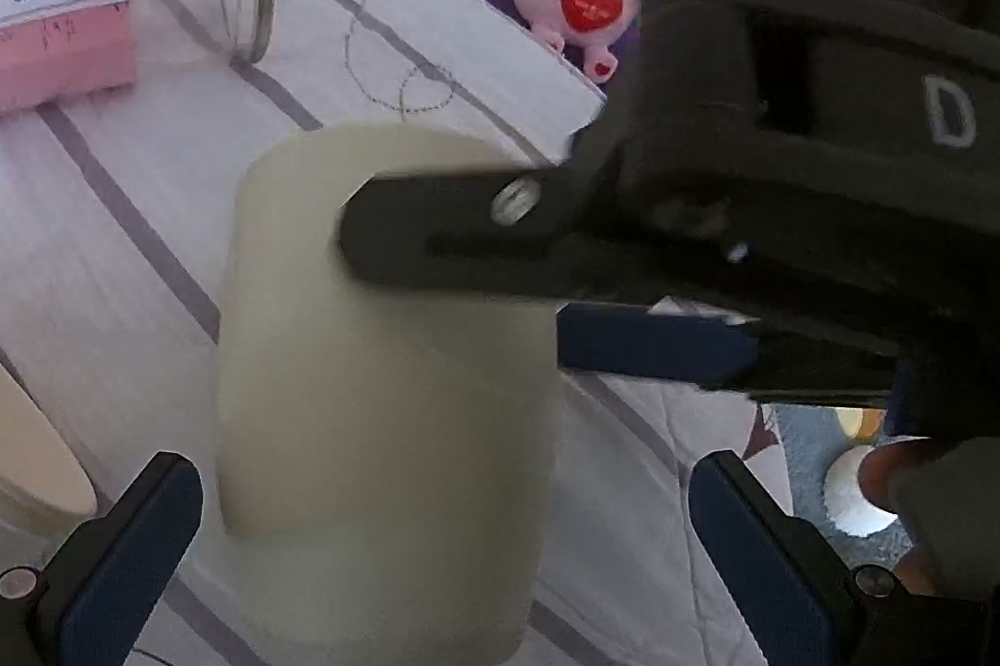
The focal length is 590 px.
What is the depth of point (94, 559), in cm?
6.8
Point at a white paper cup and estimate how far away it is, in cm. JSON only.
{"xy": [387, 428], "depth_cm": 9.4}
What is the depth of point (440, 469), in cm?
9.4
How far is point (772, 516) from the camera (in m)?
0.079
